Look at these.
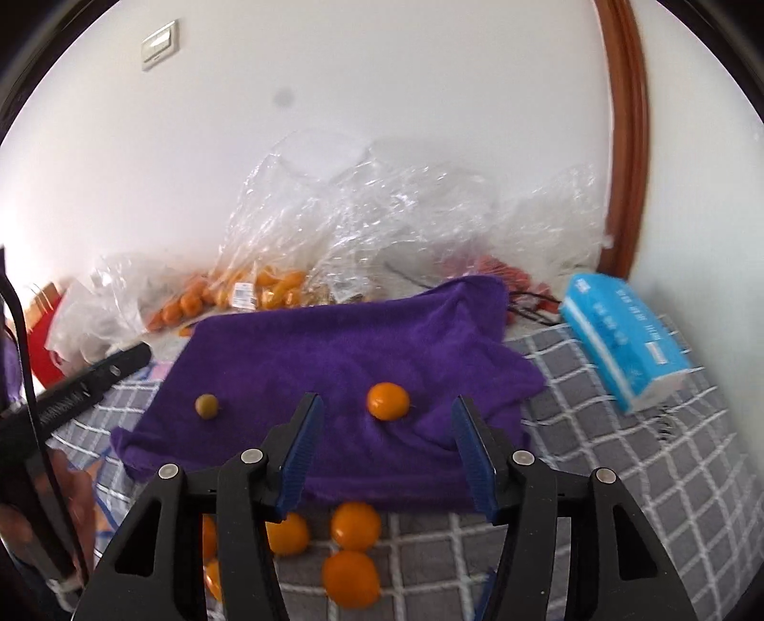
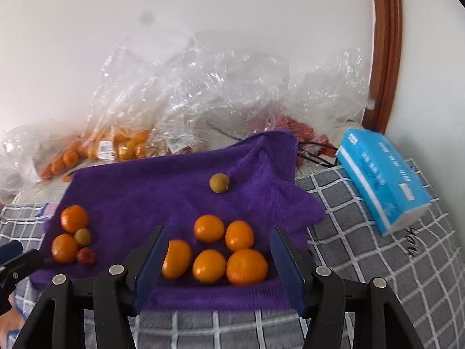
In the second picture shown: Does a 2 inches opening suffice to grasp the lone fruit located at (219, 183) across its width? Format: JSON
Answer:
{"answer": true}
